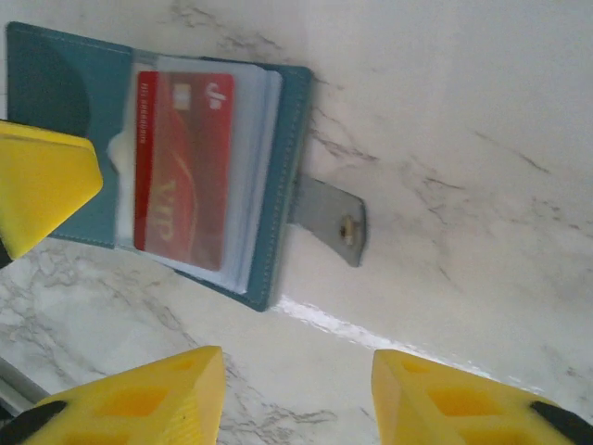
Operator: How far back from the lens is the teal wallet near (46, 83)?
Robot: That's 179 millimetres.
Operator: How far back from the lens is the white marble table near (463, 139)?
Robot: That's 121 millimetres.
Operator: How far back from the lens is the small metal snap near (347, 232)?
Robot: That's 143 millimetres.
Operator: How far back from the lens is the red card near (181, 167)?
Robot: That's 164 millimetres.
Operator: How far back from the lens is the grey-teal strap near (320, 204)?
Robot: That's 148 millimetres.
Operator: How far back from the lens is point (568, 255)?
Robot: That's 112 millimetres.
